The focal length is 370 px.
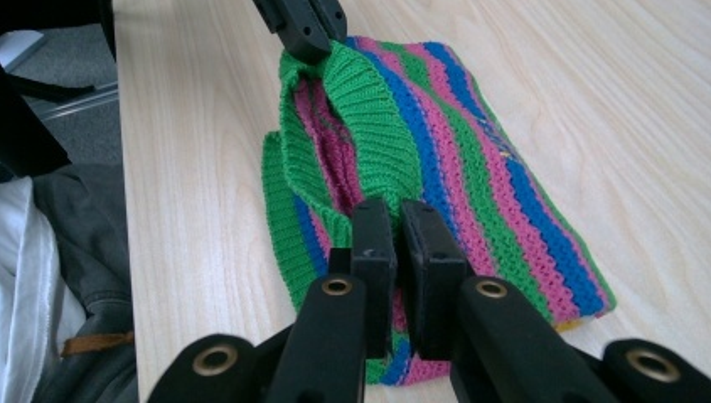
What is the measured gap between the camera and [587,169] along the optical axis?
0.201m

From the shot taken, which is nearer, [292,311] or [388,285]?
[388,285]

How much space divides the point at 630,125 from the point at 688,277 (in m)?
0.089

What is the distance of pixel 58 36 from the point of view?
129.5 centimetres

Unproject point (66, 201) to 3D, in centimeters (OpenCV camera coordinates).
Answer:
(-26.2, 0.0, 32.9)

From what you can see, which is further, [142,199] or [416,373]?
[142,199]

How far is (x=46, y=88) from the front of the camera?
106.9cm

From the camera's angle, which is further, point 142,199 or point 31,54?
point 31,54

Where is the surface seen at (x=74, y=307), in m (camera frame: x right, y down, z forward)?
(-0.222, 0.084, 0.288)

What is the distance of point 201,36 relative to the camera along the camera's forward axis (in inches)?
11.11

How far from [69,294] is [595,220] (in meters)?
0.373

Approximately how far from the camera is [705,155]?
0.198 m

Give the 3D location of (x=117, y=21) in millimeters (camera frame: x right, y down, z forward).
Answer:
(-199, -151, 303)

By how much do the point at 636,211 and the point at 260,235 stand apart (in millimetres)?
197

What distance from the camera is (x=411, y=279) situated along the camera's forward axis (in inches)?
3.15

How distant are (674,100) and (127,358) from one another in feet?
1.356

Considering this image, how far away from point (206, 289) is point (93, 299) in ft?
0.547

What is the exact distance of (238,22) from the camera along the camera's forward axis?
0.286 m

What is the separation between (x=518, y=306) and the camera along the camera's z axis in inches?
2.51

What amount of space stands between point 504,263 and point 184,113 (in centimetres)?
21.9

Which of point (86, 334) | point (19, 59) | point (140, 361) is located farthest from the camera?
point (19, 59)

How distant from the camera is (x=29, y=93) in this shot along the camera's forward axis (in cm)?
105.6

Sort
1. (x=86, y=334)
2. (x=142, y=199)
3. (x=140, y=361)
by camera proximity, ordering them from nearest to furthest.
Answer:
1. (x=140, y=361)
2. (x=142, y=199)
3. (x=86, y=334)
